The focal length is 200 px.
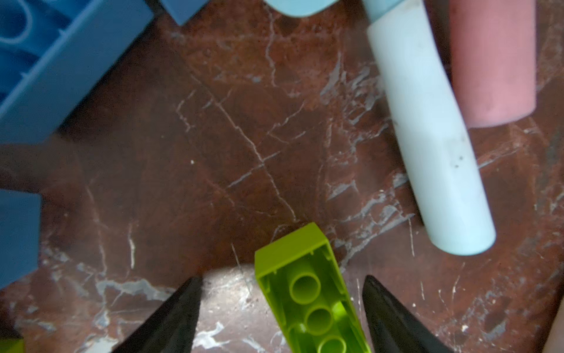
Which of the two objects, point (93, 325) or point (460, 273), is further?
point (460, 273)

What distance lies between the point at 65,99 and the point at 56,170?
3.2 centimetres

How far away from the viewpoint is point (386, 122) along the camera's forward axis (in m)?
0.098

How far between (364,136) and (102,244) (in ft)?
0.428

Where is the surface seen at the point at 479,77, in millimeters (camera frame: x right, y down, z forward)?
(82, -38, 82)

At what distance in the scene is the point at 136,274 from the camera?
93 millimetres

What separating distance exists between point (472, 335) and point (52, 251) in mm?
235

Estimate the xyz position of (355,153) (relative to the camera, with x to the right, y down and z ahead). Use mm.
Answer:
(37, -10, 99)

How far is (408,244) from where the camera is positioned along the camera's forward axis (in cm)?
11.0

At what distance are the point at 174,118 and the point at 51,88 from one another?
3.5 cm

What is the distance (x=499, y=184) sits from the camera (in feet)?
0.371

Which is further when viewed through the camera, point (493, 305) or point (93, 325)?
point (493, 305)

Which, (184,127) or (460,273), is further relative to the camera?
(460,273)

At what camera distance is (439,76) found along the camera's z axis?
2.77 inches

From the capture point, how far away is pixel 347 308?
3.32 inches

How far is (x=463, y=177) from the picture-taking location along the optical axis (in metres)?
0.078

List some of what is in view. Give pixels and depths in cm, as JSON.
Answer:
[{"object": "lime green lego", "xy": [308, 293], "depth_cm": 8.2}]

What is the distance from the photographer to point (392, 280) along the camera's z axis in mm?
112
